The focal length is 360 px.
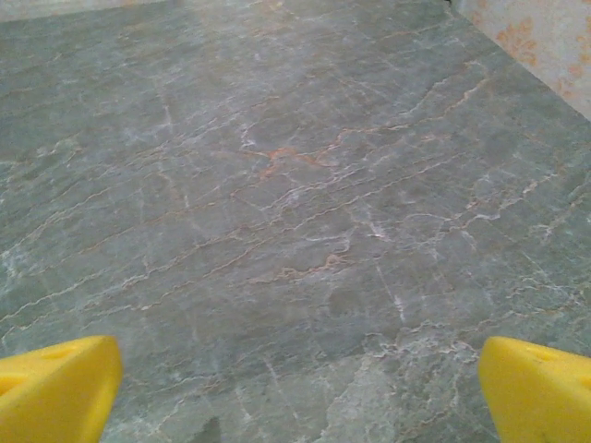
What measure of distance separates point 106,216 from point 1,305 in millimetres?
62

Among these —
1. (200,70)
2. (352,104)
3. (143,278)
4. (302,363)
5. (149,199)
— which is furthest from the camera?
(200,70)

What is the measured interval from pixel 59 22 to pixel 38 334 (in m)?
0.327

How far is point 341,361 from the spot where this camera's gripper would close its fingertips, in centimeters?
6.2

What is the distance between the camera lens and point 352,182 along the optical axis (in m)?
0.208

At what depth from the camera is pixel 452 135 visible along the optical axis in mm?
231

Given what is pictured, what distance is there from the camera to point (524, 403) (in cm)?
7.7

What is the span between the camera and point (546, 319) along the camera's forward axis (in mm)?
156

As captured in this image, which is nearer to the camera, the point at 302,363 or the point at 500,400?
the point at 500,400

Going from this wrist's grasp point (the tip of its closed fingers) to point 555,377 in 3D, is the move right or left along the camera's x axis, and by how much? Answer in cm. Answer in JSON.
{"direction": "right", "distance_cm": 4.9}

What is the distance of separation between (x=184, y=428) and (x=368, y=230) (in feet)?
0.394

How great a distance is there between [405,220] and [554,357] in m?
0.117

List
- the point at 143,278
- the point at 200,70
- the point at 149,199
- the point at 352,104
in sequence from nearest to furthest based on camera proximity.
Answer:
1. the point at 143,278
2. the point at 149,199
3. the point at 352,104
4. the point at 200,70

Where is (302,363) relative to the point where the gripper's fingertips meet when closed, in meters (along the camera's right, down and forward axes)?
(0.001, 0.024, 0.055)

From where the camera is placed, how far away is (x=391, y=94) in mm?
259

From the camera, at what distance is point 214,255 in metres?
0.181

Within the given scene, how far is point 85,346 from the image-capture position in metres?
0.081

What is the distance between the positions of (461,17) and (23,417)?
39.9cm

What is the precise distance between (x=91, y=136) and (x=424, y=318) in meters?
0.233

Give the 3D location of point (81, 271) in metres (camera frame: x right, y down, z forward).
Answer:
(-0.108, 0.026, 0.177)

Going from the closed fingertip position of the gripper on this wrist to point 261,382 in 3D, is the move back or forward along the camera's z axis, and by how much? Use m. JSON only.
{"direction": "forward", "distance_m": 0.050}

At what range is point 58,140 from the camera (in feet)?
0.781

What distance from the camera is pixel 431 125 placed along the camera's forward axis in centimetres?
23.7

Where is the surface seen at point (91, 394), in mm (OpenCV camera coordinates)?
(-47, 40, 82)

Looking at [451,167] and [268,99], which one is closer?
[451,167]

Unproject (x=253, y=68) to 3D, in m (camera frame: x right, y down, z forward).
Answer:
(-0.036, -0.119, 0.285)
